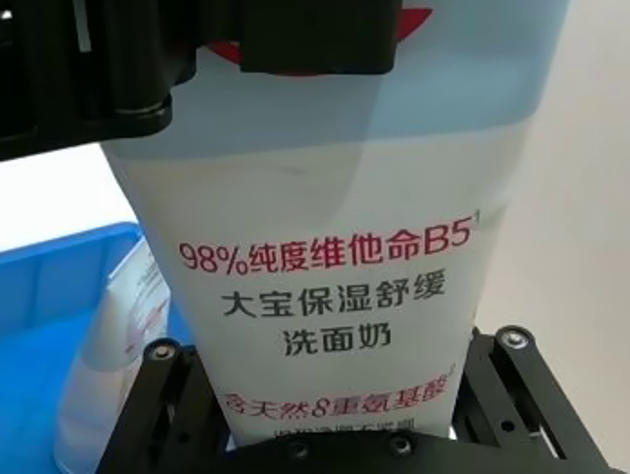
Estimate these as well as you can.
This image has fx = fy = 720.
(1) closer one? the point at (391, 235) / the point at (525, 284)
A) the point at (391, 235)
B) the point at (525, 284)
Solution: A
(2) closer one? the point at (500, 93) / the point at (344, 445)
A) the point at (500, 93)
B) the point at (344, 445)
Solution: A
(3) closer one? the point at (26, 460) / the point at (238, 276)
A) the point at (26, 460)
B) the point at (238, 276)
Solution: B
(4) How far from the camera would you say the point at (127, 153) is?
A) 89 millimetres
B) 163 millimetres
Solution: A
